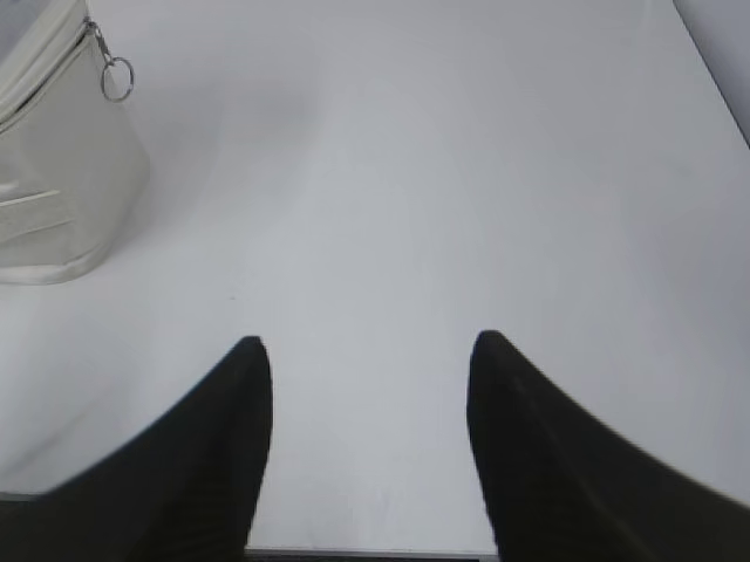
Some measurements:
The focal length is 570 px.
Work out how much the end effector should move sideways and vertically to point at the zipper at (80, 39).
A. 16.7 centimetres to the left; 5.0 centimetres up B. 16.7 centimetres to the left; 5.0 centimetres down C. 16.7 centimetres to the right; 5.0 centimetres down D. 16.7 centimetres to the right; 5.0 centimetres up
A
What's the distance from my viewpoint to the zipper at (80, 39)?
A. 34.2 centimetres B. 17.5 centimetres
A
